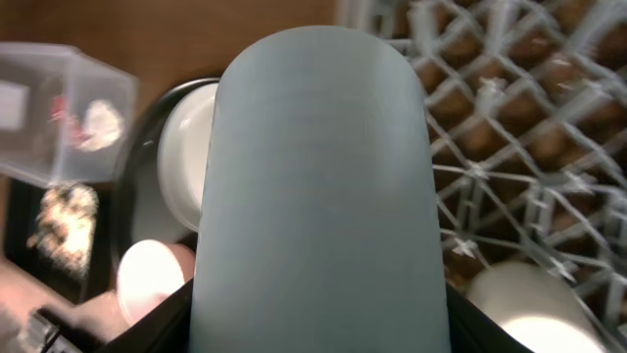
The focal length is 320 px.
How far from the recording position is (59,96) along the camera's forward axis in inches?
22.76

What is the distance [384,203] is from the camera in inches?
2.49

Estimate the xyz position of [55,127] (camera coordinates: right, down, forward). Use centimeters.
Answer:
(-47.3, -8.9, 58.3)

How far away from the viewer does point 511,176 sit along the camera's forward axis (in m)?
0.26

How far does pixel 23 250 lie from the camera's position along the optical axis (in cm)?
60.5

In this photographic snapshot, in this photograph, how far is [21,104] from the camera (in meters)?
0.60

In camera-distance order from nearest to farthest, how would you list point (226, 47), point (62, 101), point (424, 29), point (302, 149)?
point (302, 149) < point (424, 29) < point (226, 47) < point (62, 101)

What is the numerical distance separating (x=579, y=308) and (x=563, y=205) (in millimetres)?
82

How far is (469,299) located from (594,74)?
0.26 metres

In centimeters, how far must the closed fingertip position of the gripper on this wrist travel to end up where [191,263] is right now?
35.5

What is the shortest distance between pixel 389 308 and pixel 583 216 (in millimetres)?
268

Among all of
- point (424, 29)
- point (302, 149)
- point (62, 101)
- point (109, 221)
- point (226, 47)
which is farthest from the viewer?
point (62, 101)

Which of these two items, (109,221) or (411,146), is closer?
(411,146)

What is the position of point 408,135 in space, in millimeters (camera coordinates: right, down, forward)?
(22, -9, 73)

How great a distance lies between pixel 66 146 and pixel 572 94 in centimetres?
54.9

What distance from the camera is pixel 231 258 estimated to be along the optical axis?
2.41 inches

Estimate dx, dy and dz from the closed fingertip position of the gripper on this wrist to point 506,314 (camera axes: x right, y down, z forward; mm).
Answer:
(114, 45, 87)

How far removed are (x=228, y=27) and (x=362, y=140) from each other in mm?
418

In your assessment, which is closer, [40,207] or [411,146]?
[411,146]

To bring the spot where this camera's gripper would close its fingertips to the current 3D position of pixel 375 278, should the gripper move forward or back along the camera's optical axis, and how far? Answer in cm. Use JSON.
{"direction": "back", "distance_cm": 3.7}

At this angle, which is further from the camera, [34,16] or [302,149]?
[34,16]

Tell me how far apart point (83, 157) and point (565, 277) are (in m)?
0.59

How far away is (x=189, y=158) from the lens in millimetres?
434

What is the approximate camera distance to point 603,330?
232 mm

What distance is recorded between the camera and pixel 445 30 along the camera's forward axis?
291 millimetres

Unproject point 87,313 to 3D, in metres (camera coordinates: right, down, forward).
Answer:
(-0.375, 0.231, 0.529)

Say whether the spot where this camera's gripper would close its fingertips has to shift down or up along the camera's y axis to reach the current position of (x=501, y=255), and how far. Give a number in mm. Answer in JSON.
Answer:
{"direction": "down", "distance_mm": 32}
